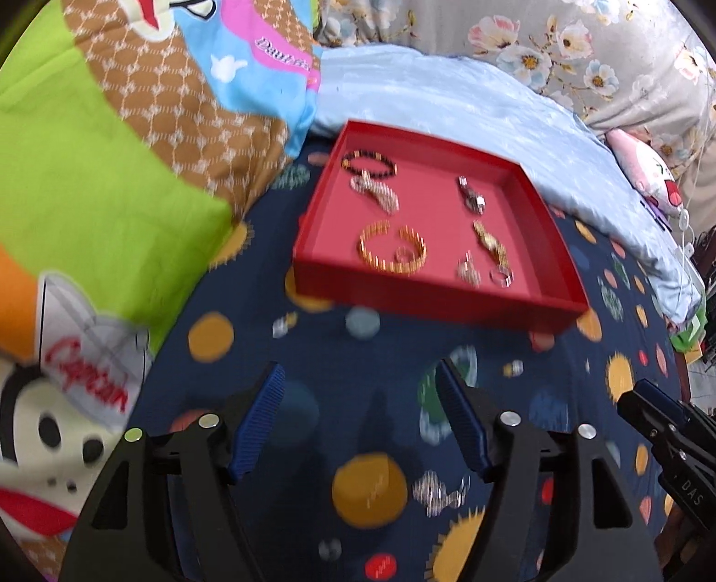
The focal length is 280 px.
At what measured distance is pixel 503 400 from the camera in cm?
18.2

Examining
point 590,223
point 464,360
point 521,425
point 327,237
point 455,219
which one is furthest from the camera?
point 590,223

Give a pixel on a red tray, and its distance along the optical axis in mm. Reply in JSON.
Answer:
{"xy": [560, 247], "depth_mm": 230}

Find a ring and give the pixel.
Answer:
[502,276]

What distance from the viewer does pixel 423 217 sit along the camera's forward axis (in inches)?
11.23

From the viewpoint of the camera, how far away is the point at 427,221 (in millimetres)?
283

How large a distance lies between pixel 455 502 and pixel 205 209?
28.6 centimetres

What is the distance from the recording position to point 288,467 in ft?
0.468

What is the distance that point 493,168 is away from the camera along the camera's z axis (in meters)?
0.332

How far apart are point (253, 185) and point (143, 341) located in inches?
7.48

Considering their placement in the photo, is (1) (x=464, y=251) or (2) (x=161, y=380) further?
(1) (x=464, y=251)

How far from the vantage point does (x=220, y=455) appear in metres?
0.062

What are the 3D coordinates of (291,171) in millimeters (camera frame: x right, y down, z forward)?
(-79, -143, 311)

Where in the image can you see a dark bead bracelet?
[368, 166]

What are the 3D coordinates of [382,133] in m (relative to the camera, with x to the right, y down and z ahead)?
(0.031, -0.200, 0.318)

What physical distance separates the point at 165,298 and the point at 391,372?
0.170 metres

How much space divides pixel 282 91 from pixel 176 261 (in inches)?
10.26

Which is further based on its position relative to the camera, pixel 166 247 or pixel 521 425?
pixel 166 247

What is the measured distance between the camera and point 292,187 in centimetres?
29.2

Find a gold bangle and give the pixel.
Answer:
[392, 250]

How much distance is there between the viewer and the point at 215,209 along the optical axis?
0.697ft

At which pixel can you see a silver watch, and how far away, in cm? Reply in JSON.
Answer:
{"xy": [471, 198], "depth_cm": 30.8}

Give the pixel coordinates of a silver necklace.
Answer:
(467, 271)
